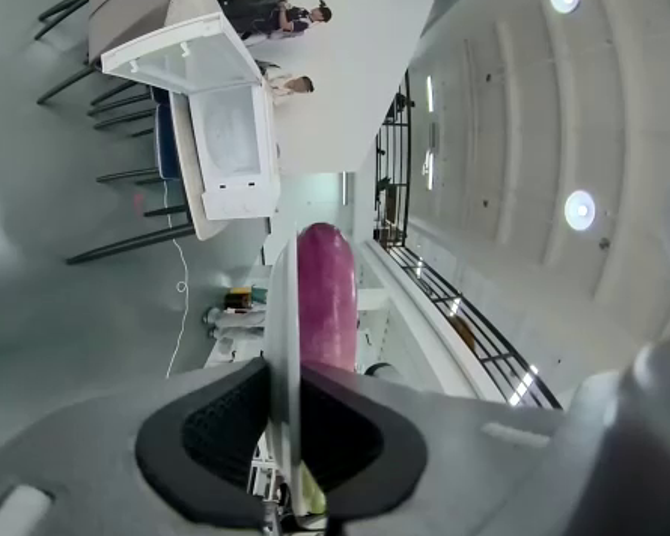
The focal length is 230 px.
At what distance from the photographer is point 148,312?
3.883 feet

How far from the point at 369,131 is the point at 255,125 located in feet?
10.715

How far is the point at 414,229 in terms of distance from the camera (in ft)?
21.323

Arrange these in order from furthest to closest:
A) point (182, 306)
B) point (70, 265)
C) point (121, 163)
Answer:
point (182, 306) > point (121, 163) > point (70, 265)

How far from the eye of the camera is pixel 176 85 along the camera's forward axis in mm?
377

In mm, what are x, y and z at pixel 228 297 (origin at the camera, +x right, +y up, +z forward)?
(-1418, -417, 2816)

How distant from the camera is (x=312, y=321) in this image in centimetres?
12.7

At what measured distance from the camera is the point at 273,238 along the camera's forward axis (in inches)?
237.75

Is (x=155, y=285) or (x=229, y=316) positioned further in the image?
(x=229, y=316)

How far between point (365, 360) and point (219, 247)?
223.2 cm

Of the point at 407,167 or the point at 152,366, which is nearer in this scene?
the point at 152,366

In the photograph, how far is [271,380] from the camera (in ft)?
0.331

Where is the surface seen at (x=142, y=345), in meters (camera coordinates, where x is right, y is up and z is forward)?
(-1.210, -0.540, 1.101)

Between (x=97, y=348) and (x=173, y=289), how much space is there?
0.857 metres

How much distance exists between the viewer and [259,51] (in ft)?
7.515

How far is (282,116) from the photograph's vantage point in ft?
9.303

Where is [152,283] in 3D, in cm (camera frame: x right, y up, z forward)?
(-123.6, -13.1, 124.2)

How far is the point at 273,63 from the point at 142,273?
2.932 meters

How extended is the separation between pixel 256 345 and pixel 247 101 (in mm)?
2408

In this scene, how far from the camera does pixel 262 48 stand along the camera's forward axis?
2280 millimetres

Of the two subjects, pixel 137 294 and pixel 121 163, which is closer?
pixel 121 163

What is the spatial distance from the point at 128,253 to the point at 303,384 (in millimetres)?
1489

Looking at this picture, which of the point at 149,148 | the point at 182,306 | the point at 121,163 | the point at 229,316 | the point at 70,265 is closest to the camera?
the point at 70,265
